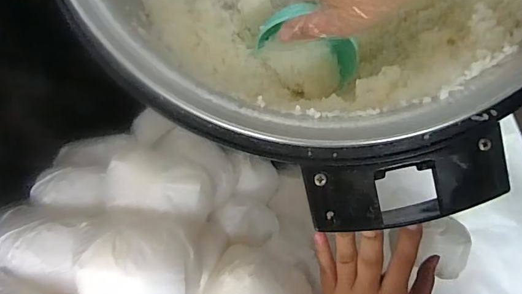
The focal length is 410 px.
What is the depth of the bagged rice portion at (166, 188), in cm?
32.2
